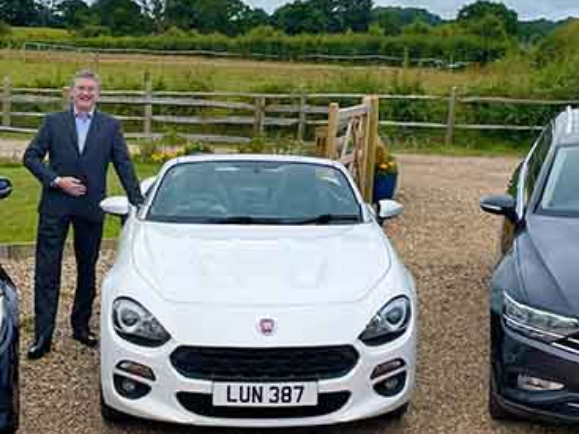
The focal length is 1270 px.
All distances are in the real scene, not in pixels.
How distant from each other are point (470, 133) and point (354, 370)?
74.1ft

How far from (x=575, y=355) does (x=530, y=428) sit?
658mm

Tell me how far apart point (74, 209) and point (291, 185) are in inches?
53.3

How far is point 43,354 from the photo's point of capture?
25.5 feet

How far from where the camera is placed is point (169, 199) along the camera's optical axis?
746cm

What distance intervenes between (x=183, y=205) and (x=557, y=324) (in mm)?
2374

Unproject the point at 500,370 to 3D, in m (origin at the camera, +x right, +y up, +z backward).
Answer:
(1.03, -0.75, -6.25)

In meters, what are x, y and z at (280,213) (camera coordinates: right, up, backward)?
(-0.06, 0.02, -7.37)

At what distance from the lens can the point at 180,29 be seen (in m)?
77.9

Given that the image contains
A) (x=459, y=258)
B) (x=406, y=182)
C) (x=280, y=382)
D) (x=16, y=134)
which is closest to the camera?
(x=280, y=382)

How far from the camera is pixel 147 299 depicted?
604cm

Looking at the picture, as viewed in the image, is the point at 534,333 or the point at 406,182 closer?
the point at 534,333

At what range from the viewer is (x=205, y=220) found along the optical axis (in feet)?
23.7

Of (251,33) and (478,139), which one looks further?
(251,33)

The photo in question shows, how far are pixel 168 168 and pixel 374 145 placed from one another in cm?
758

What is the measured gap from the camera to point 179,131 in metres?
27.9

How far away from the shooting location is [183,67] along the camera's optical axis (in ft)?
156

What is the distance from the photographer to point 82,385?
7145mm

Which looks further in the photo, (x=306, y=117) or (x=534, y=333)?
(x=306, y=117)

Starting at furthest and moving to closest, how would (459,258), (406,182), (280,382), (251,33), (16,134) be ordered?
(251,33)
(16,134)
(406,182)
(459,258)
(280,382)

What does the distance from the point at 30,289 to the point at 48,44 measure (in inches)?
2154

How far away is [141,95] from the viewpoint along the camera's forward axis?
27.5 m

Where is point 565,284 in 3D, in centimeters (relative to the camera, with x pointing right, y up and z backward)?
(134, -33, -623)
